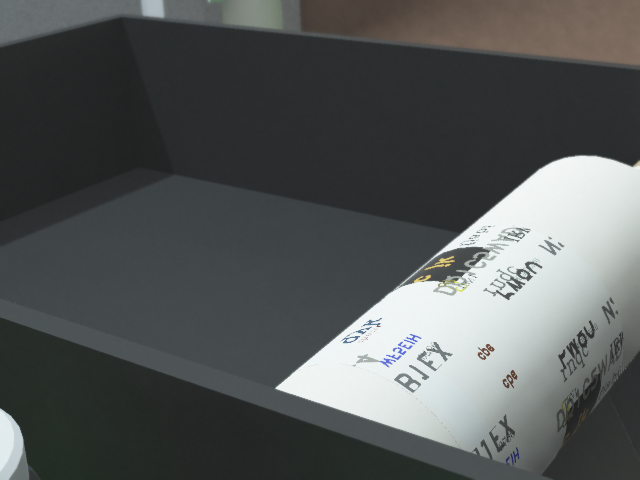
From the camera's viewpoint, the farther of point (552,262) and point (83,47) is point (83,47).
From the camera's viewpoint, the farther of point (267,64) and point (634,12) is point (634,12).
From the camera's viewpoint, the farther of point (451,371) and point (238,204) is point (238,204).
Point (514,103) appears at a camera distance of 67.3 cm.
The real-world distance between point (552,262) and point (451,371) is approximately 8.1 cm.
